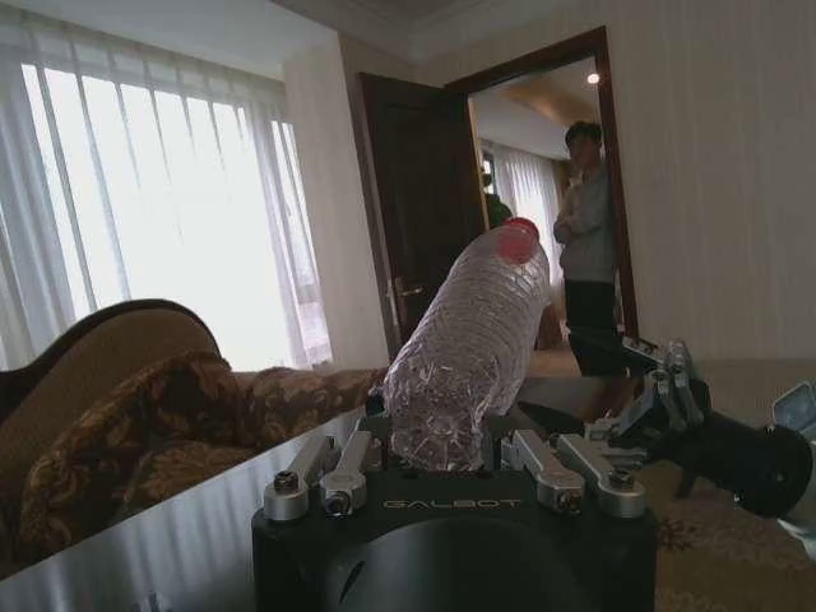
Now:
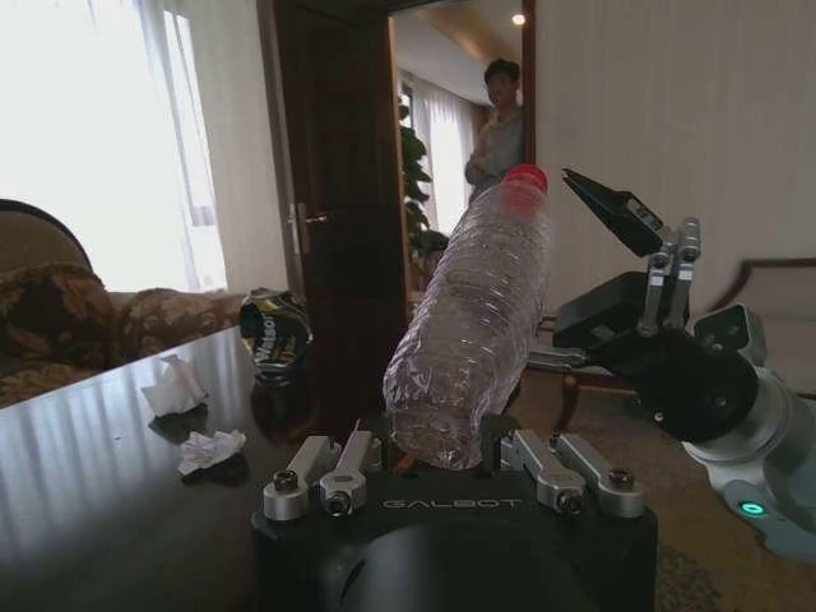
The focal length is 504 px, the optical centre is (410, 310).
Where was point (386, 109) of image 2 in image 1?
[471, 181]
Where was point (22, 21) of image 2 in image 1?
[166, 150]
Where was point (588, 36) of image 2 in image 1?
[668, 90]
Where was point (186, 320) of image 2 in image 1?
[302, 397]
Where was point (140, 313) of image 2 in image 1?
[262, 391]
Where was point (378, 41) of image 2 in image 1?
[459, 121]
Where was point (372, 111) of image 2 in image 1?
[458, 185]
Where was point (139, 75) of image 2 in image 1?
[253, 178]
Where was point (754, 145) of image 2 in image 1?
out of view
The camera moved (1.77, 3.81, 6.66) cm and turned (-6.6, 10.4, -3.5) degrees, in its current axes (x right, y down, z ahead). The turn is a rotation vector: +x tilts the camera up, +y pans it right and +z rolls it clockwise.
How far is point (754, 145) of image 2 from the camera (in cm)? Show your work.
In image 1: out of view, so can't triangulate
Depth ≈ 211.3 cm
